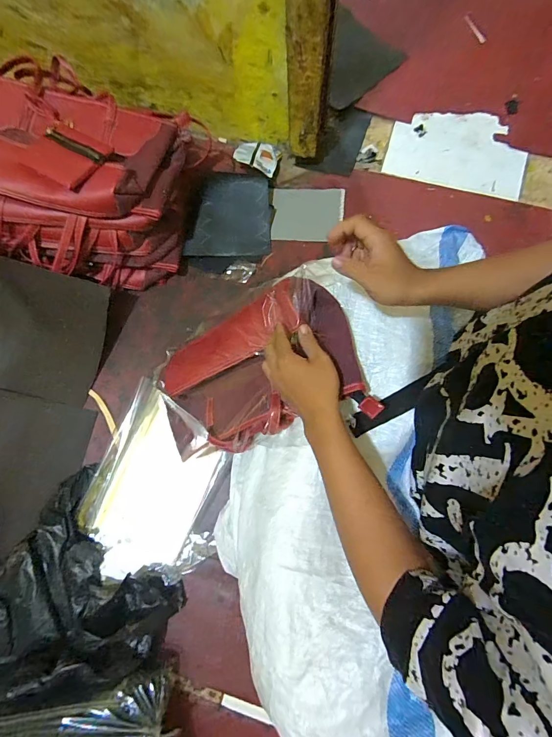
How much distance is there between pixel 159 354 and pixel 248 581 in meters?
0.469

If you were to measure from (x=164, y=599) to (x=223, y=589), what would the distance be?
10.4cm

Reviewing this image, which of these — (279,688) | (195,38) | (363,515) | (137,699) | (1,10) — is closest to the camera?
(363,515)

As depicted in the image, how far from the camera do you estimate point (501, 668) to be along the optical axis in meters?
0.241

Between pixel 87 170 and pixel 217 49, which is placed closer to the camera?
pixel 87 170

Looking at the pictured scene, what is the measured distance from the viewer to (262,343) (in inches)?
21.48

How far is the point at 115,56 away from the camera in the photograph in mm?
759

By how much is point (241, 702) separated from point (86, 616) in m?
0.301

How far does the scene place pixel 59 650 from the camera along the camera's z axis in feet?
1.862

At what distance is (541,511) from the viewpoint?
0.217m

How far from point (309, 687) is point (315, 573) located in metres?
0.115

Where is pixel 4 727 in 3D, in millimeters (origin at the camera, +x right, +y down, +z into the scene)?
(-395, 522, 527)

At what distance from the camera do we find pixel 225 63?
27.24 inches

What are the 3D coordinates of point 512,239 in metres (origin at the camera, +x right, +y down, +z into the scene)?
(0.522, -0.284, 0.801)

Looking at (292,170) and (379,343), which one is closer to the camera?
(379,343)

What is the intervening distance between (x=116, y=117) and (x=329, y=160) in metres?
0.461

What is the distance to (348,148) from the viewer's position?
855 millimetres

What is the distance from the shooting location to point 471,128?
867mm

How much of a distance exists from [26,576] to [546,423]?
0.787 m

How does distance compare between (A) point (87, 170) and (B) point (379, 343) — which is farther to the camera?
(A) point (87, 170)

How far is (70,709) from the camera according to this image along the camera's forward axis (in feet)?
1.778

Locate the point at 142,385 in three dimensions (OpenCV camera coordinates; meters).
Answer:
(-0.269, 0.035, 0.727)

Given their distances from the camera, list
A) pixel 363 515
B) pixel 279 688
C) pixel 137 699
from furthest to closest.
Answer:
pixel 137 699
pixel 279 688
pixel 363 515
